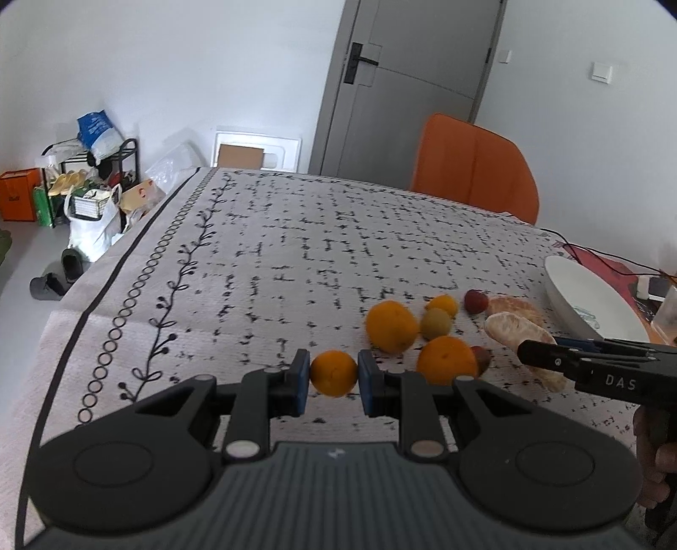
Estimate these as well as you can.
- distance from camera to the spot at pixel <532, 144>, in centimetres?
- around 114.9 centimetres
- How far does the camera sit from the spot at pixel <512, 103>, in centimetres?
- around 125.0 centimetres
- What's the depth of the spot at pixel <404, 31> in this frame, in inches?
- around 49.0 inches
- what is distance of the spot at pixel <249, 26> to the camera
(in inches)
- around 45.7 inches
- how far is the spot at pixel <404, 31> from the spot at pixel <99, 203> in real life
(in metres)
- around 1.777 metres
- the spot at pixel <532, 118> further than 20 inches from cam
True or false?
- true
